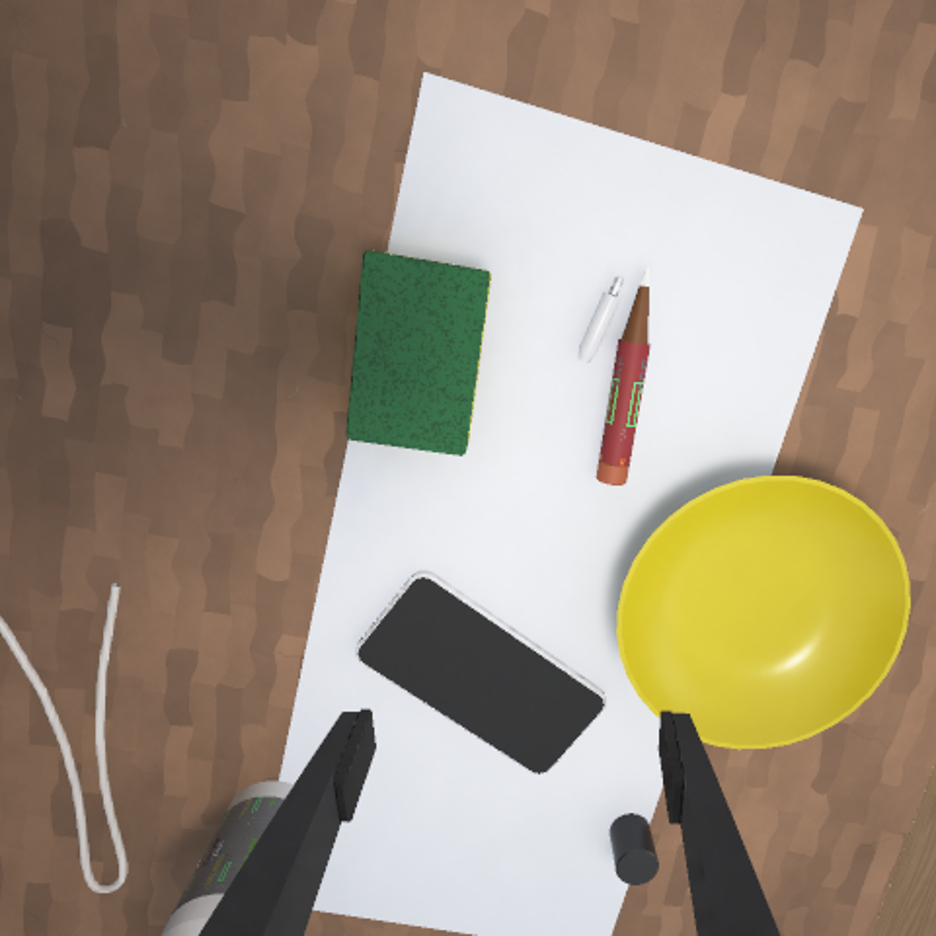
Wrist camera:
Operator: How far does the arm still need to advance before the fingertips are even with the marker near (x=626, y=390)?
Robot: About 11.7 inches, forward only.
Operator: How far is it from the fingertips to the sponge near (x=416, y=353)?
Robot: 11.5 inches away.
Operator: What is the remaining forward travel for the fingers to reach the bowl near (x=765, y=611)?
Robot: That'd be 11.9 inches.
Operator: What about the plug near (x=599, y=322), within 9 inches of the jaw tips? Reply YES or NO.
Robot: NO.
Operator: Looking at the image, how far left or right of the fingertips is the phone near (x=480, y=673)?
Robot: Best guess: 1.9 inches to the left.
